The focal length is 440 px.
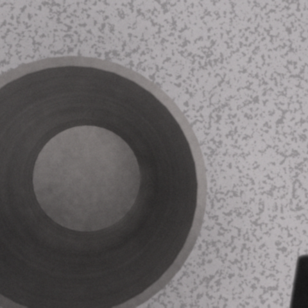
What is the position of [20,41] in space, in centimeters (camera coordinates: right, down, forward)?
(-6.3, -5.3, 21.1)

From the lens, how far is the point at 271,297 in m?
0.222

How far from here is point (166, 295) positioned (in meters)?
0.217

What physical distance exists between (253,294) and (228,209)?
0.045 m

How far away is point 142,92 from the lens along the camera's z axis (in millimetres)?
139

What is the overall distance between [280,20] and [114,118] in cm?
10.5

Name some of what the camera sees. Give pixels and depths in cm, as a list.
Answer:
- cup (70, 187): 20.8 cm

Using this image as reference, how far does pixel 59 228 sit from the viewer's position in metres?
0.203

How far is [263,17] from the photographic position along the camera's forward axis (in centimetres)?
22.3

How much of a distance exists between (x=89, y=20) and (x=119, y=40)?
17 millimetres

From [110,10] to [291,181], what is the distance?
12.4 cm

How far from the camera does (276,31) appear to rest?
0.224 meters

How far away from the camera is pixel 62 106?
0.172m

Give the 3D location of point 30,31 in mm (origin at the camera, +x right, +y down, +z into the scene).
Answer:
(-59, -58, 211)

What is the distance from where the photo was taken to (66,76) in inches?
5.55
